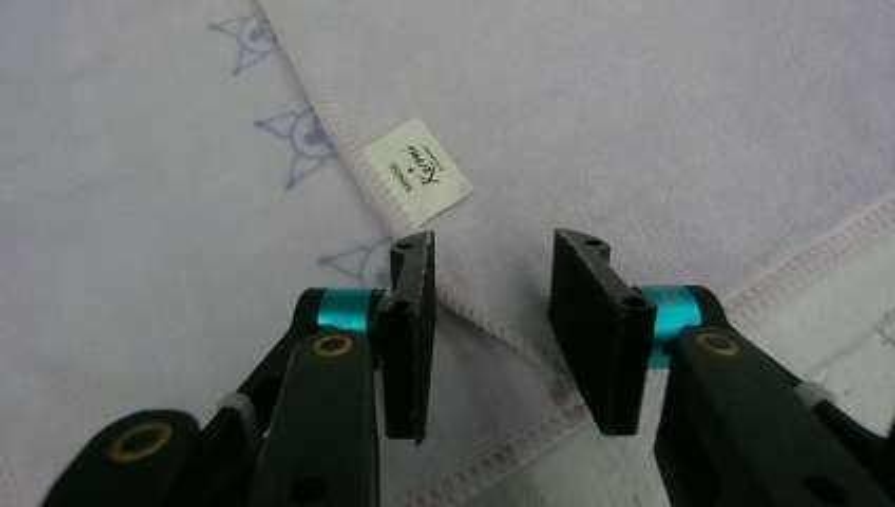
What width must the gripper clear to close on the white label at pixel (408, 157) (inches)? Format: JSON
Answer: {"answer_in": 0.9}
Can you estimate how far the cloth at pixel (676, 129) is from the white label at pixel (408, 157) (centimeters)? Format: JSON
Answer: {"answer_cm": 9.5}
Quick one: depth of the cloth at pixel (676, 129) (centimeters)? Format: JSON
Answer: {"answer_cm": 16.1}
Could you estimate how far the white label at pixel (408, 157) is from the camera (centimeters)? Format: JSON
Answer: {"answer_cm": 16.7}
